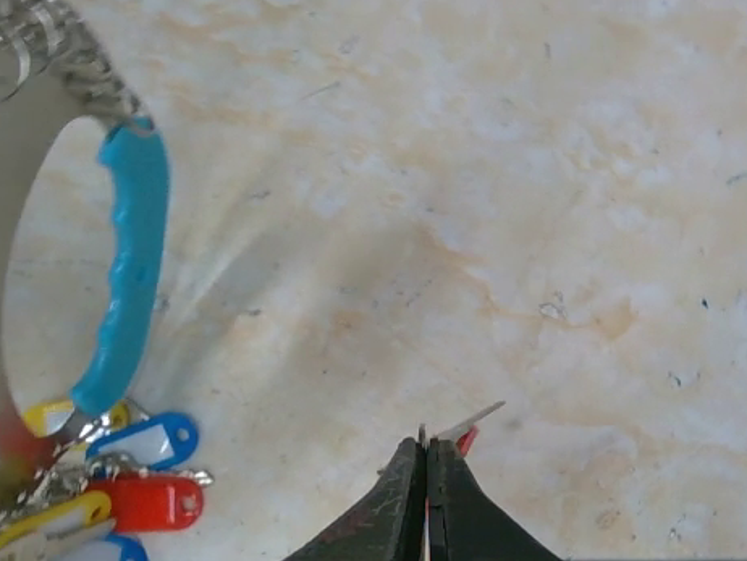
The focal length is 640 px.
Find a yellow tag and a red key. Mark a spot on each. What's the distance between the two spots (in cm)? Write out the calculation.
Yellow tag: pixel (86, 510), depth ≈ 23.9 cm
Red key: pixel (147, 505), depth ≈ 25.9 cm
Gap in the image plane ≈ 1.4 cm
Depth gap = 25.9 − 23.9 = 2.0 cm
Total distance = √(gap in the image plane² + depth gap²) = √(1.4² + 2.0²) = 2.4 cm
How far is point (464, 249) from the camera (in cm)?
27.2
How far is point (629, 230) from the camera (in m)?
0.267
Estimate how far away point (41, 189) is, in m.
0.292
